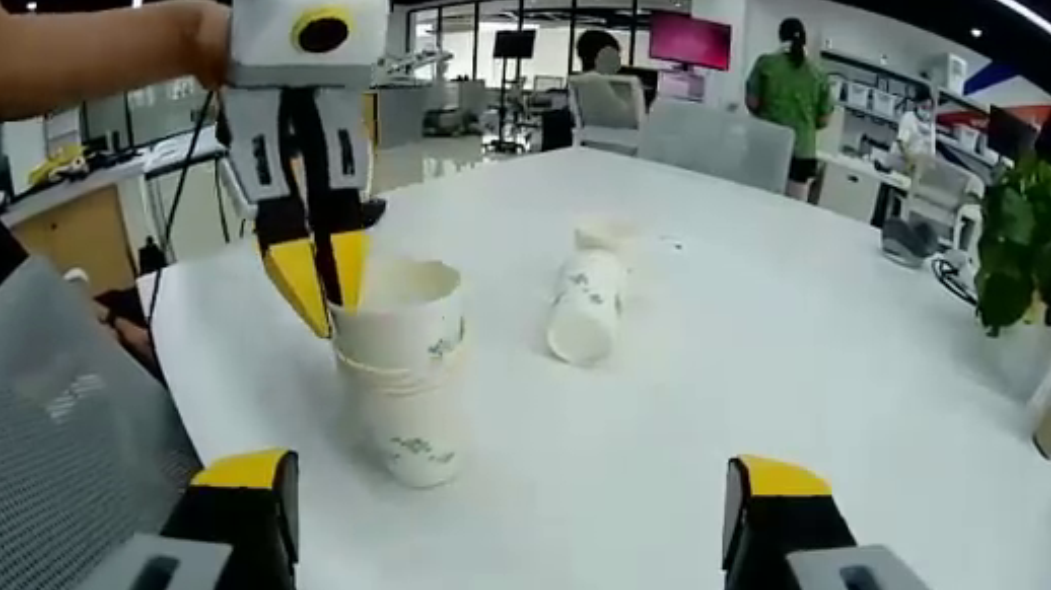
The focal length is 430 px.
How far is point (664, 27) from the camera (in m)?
2.667
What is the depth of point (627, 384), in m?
0.329
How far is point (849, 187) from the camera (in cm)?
201.9
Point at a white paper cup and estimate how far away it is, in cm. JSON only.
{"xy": [585, 311], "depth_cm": 33.3}
